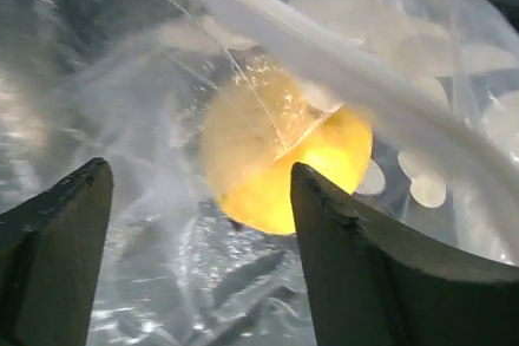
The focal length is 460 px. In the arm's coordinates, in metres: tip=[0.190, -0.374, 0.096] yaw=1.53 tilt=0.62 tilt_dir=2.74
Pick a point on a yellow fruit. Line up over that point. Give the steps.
Yellow fruit: at (256, 123)
Going straight down, the gripper lands at: (163, 104)
Error right in the image ≈ 0.031 m
Error up in the image ≈ 0.004 m
Image right, in the arm's axes = (cos(yaw), sin(yaw)) = (cos(1.53), sin(1.53)) = (0.041, 0.999)
Image up, in the arm's axes = (-sin(yaw), cos(yaw)) = (-0.999, 0.041)
Move = error right * image right + error up * image up = 0.031 * (0.041, 0.999) + 0.004 * (-0.999, 0.041) = (-0.003, 0.031) m
New position = tip + move = (0.190, -0.374) + (-0.003, 0.031) = (0.187, -0.343) m
Distance to move = sqrt((-0.003)^2 + 0.031^2) = 0.031 m
Lined up already (within 0.02 m)? 0.031 >= 0.02, so no
